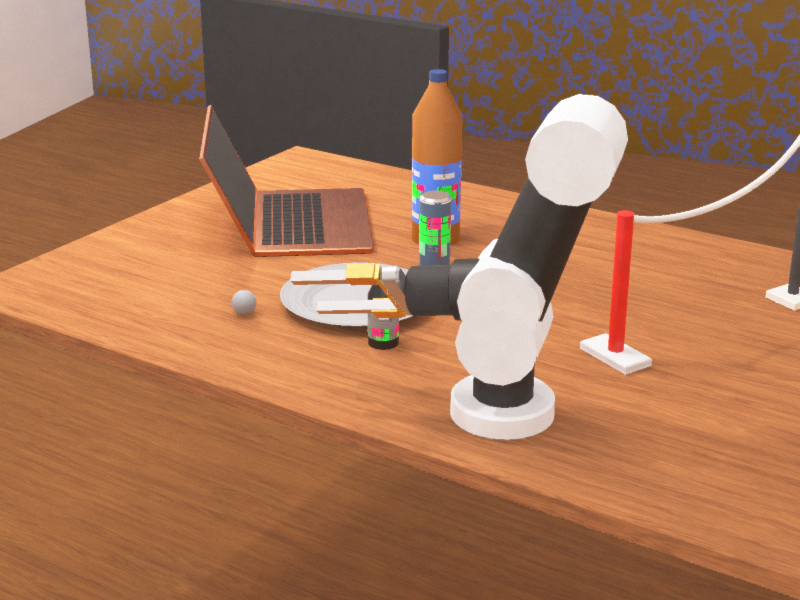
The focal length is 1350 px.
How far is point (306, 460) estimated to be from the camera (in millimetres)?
3263

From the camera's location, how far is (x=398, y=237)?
2471mm

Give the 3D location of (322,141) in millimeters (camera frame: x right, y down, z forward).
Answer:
(-231, -473, 4027)

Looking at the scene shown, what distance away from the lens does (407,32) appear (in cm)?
372.8

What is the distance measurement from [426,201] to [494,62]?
3317mm

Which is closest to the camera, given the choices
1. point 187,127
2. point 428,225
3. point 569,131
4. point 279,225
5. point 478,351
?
point 569,131

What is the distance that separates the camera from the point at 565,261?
1.735 meters

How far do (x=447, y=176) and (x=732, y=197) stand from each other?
1.771ft

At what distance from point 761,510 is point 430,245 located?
2.728 feet

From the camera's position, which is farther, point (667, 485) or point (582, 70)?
point (582, 70)

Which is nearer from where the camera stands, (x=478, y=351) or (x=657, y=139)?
(x=478, y=351)

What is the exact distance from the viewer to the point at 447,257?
91.19 inches

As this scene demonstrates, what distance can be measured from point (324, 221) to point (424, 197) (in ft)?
0.982

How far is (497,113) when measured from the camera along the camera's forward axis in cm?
555.2

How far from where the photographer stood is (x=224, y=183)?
237.4cm

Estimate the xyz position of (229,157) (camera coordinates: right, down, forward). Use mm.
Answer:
(-319, -267, 2527)

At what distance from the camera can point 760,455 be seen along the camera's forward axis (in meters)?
1.770

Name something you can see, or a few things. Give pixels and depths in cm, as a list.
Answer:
- bottle (437,150): 235.2 cm
- laptop (284,210): 256.2 cm
